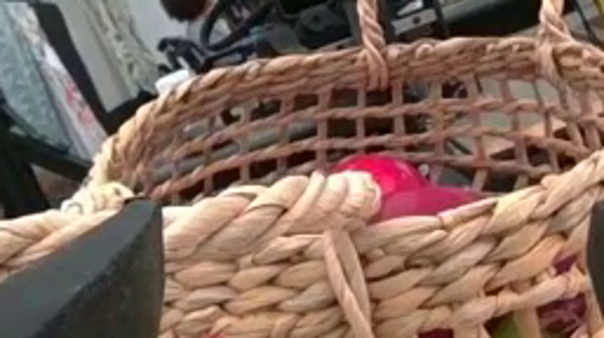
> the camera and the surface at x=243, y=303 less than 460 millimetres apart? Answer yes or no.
yes
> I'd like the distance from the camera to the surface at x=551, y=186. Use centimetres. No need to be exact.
22 centimetres
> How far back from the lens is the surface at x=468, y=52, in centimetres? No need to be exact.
43 centimetres
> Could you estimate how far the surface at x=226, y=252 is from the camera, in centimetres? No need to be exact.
21 centimetres
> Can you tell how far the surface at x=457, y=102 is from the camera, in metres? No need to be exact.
0.44 metres
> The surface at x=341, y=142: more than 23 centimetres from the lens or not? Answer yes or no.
yes
